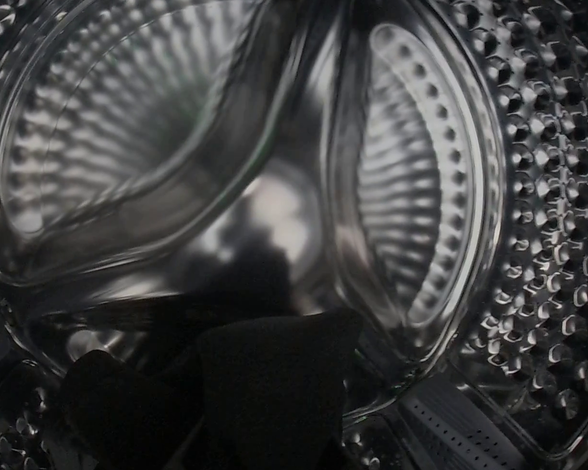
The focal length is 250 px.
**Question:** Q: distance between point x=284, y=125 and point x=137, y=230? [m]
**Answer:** 0.115

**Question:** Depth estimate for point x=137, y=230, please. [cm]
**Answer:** 14.2

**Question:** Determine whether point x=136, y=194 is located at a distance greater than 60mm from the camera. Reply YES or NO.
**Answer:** YES

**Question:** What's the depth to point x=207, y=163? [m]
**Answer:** 0.139

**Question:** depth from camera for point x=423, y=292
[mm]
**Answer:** 248

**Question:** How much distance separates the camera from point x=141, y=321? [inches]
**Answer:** 6.5

